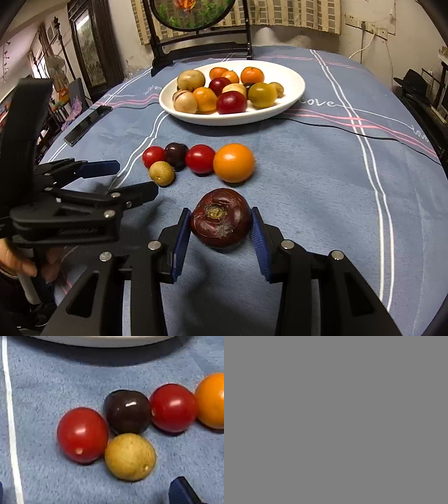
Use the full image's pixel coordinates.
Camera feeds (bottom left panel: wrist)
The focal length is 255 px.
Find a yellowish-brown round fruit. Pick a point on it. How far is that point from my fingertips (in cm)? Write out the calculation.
Where the fingertips would meet: pixel (84, 477), depth ≈ 13.1 cm
Yellowish-brown round fruit: pixel (129, 456), depth ≈ 12.3 cm
Forward = object depth - fingertip depth = 12.3 - 13.1 = -0.8 cm
Right of the fingertips ≈ 2.2 cm
Down from the fingertips ≈ -1.2 cm
Total distance = √(forward² + right² + down²) = √((-0.8)² + 2.2² + (-1.2)²) = 2.6 cm
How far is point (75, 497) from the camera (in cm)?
12.9
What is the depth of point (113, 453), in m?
0.127
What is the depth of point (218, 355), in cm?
21.0
